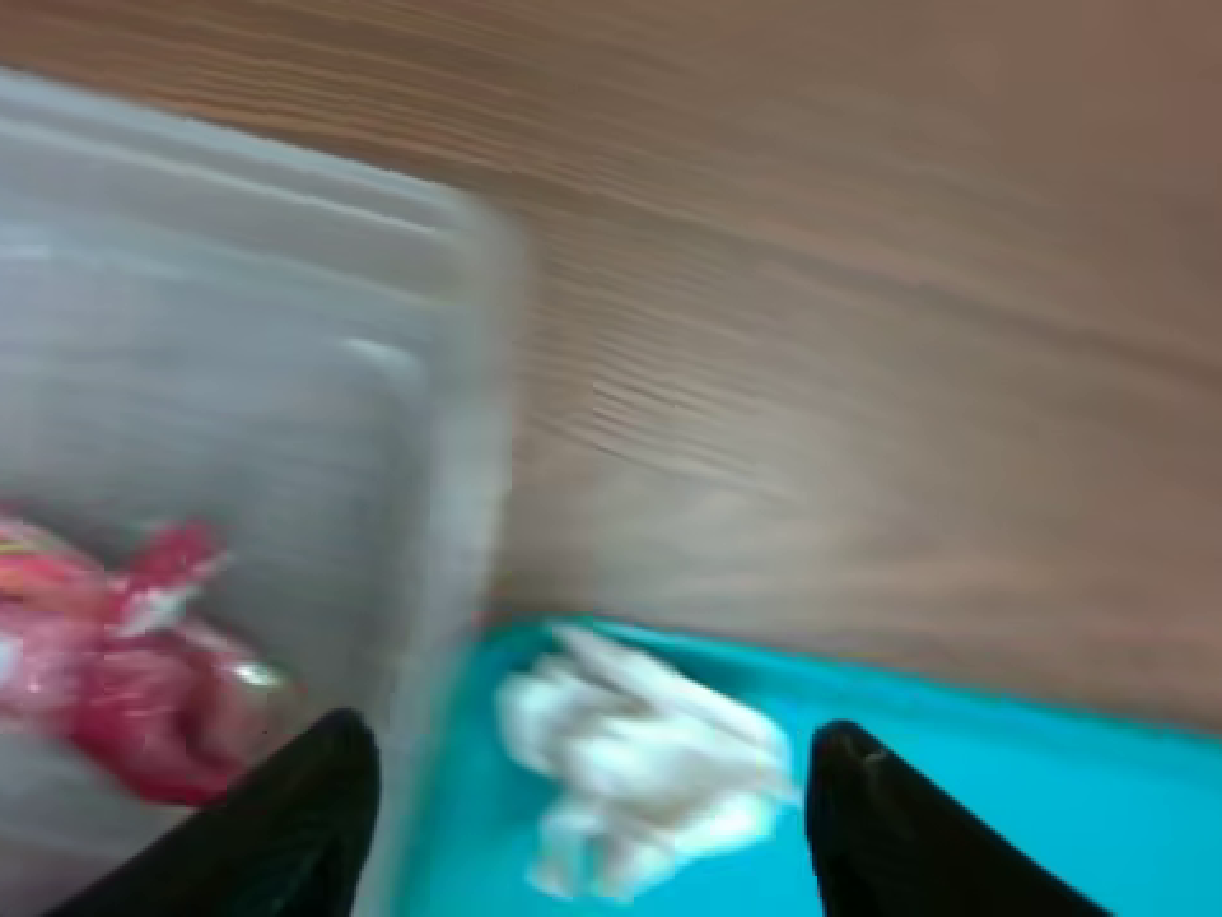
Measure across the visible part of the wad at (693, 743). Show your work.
Actual span ≈ 7.1 cm
Endpoints: (541, 774), (779, 727)
Apparent span = √((779 − 541)² + (774 − 727)²) = 243 px
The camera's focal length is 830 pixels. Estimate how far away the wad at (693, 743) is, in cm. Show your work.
Distance = focal length × actual span ÷ apparent span = 830 × 7.1 ÷ 243 = 24.3 cm
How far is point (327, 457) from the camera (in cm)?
27.6
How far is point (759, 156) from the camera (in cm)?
30.4
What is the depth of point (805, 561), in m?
0.29
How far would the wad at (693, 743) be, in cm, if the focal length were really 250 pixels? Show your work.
Distance = focal length × actual span ÷ apparent span = 250 × 7.1 ÷ 243 = 7.3 cm
